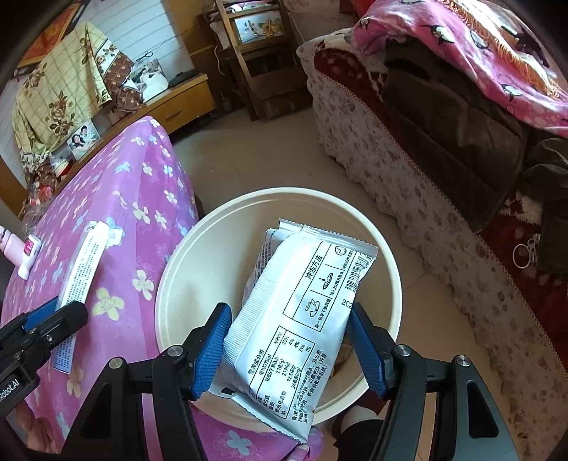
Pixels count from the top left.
Behind pixel <181, 304>, at a greater camera distance, sits pixel <195, 96>, by 73.6 centimetres.
Of pixel <388, 343> and pixel <403, 106>, the camera is farther from pixel <403, 106>.
The camera's distance to pixel <216, 144> is greater than its distance to pixel <248, 170> by 21.2 centimetres.
The z-distance from the camera to pixel <222, 121> is 129.3 centimetres.
From pixel <388, 343> to pixel <248, 170> it is 93.9 centimetres.
